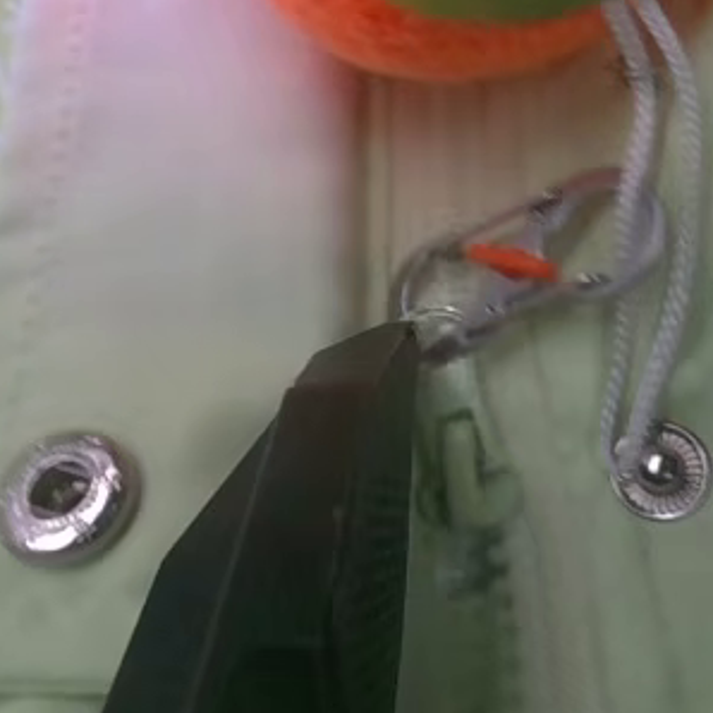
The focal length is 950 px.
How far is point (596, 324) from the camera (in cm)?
10.4
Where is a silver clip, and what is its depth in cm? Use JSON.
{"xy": [522, 261], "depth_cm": 10.4}
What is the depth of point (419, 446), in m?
0.097
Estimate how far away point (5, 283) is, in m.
0.097
